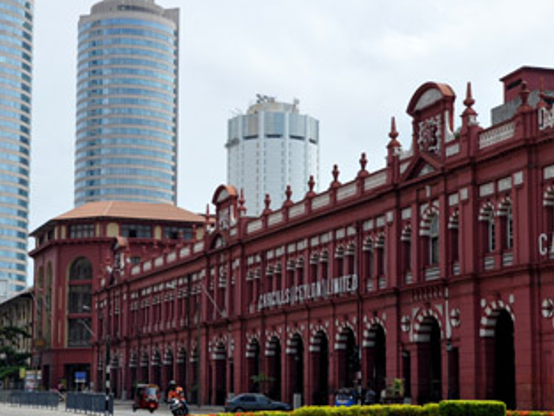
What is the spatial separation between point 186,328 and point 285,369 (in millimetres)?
17062

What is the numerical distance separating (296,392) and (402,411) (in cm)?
3069

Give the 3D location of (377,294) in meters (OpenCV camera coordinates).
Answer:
(5.04, 4.33, 50.90)

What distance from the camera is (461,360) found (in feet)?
144

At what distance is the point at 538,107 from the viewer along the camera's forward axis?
41.3 metres

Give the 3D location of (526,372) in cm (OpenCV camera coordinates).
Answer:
(974, 642, 3967)

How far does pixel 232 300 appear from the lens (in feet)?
226

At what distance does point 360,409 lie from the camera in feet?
97.3

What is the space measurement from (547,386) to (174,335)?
4453 cm

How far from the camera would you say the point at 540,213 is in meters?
40.5

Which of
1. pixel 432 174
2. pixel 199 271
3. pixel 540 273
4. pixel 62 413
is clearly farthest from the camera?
pixel 199 271

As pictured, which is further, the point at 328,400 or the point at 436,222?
the point at 328,400

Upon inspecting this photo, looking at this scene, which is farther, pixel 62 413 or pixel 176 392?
pixel 62 413

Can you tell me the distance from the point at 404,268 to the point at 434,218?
316cm

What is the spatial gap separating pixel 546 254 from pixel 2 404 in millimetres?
50559

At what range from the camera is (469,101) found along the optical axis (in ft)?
149

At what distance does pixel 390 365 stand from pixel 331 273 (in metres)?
8.38

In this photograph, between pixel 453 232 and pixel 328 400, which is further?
pixel 328 400

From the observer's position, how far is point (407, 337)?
158 ft

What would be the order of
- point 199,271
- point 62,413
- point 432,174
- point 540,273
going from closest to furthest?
point 540,273 → point 432,174 → point 62,413 → point 199,271

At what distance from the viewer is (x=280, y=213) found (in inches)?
2494

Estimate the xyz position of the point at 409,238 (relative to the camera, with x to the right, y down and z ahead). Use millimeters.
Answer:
(6451, 1468, 49706)

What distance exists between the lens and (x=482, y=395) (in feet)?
140
